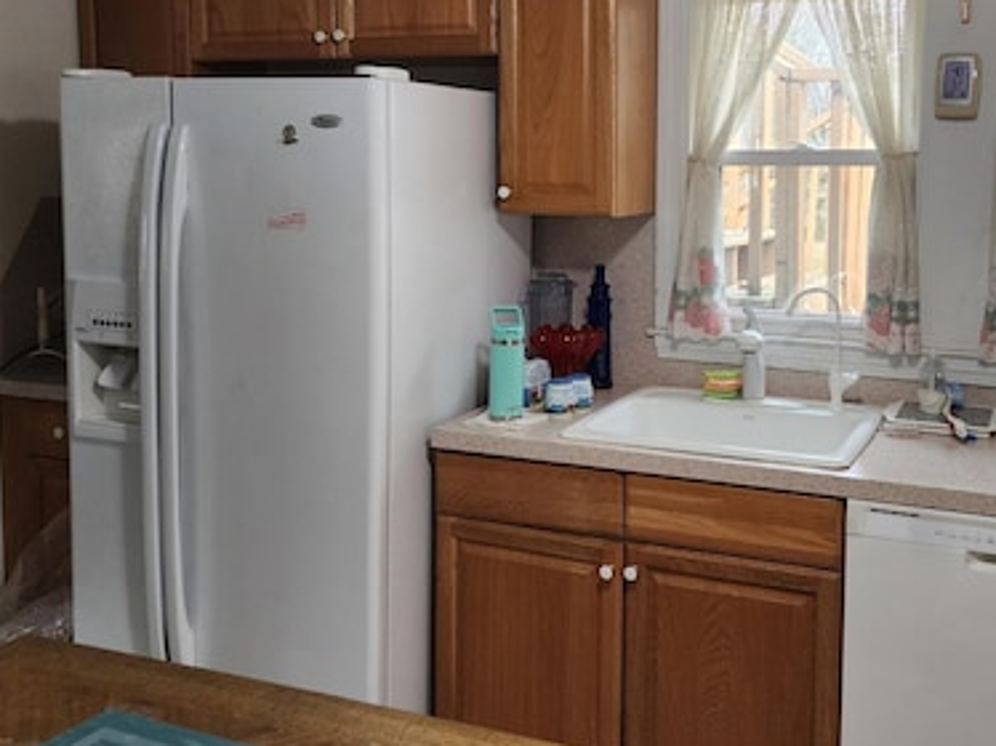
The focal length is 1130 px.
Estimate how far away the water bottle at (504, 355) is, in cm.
253.1
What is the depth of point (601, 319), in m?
2.904
